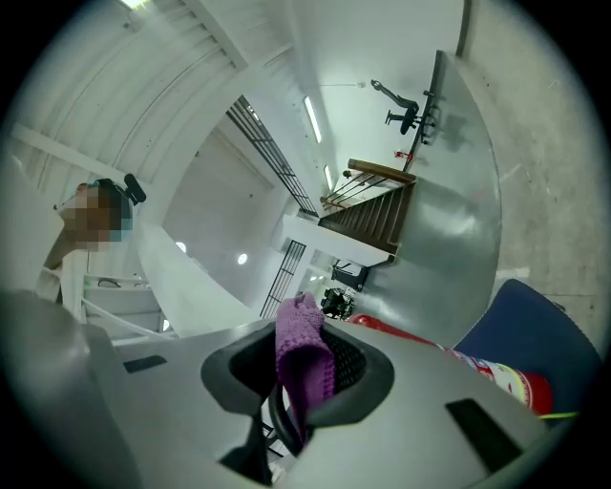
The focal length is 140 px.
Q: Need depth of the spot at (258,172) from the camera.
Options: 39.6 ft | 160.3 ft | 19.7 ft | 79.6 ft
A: 19.7 ft
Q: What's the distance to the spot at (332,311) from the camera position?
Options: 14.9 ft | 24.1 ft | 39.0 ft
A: 14.9 ft
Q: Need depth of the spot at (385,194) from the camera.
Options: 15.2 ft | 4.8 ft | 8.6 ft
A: 8.6 ft
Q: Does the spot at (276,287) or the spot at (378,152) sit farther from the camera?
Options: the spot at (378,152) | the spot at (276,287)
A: the spot at (276,287)
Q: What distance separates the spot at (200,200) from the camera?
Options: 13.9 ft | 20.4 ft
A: 13.9 ft
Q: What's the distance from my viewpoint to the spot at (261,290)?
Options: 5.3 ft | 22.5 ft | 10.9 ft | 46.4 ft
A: 22.5 ft
